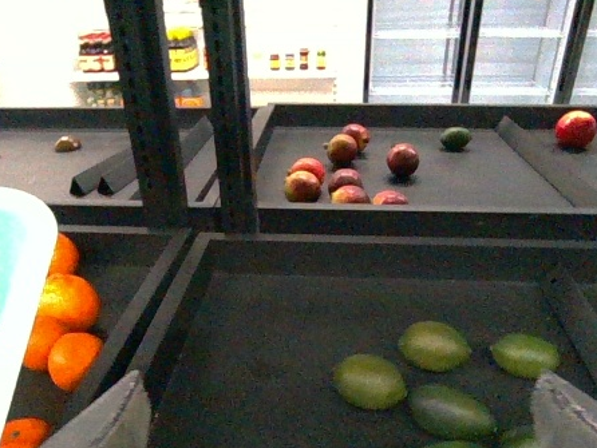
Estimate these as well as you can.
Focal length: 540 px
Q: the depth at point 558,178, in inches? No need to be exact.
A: 47
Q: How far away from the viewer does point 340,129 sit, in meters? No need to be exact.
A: 1.60
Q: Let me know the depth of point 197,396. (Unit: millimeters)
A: 655
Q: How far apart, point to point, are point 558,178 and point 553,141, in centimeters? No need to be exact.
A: 31
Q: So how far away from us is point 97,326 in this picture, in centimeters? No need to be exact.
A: 78
